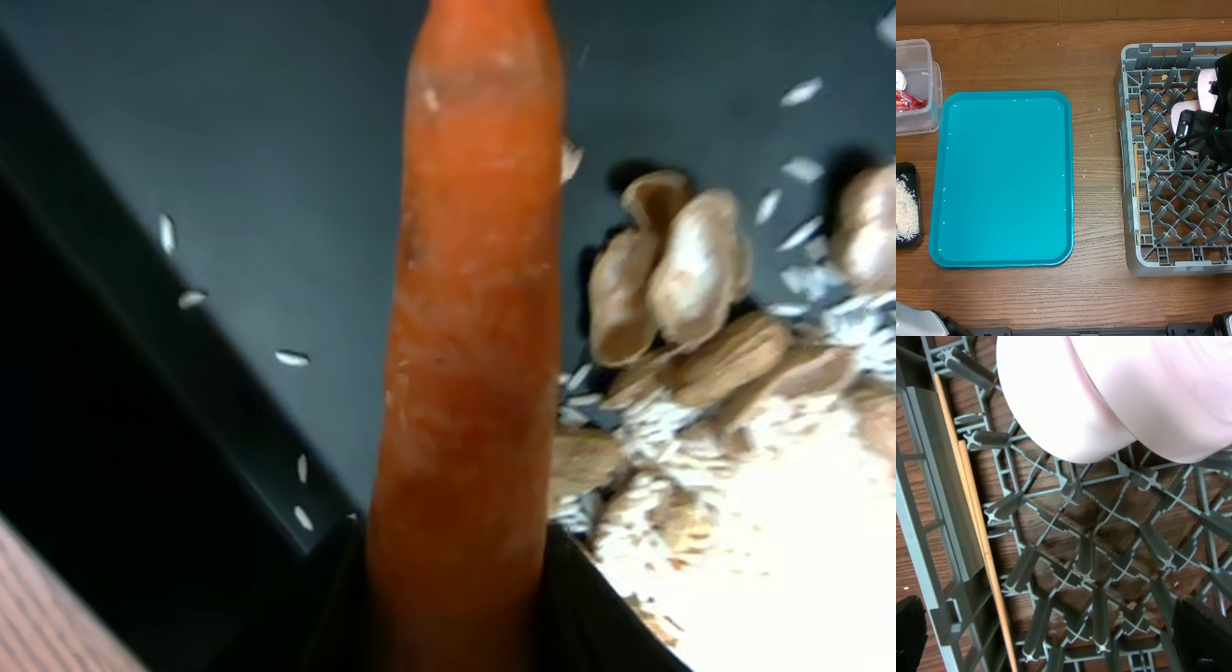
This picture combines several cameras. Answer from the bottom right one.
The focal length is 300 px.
(1) In the camera on the hand, the glossy pale bowl near (1126, 392) is how much up or down from the gripper center line? Reply in plain English.
Solution: To bring the jaws onto the glossy pale bowl near (1126, 392) vertically in the wrist view, the gripper should travel 61 millimetres up.
(2) what's the side-to-side gap from the fingers to the glossy pale bowl near (1126, 392)
Reply in plain English.
Solution: The lateral offset of the glossy pale bowl near (1126, 392) from the gripper fingertips is 31 millimetres right.
(3) Horizontal alignment with the thin chopsticks near (978, 525) requires moving which way, left or right? Reply in plain English.
Solution: With the gripper as reference, the thin chopsticks near (978, 525) sits to the left.
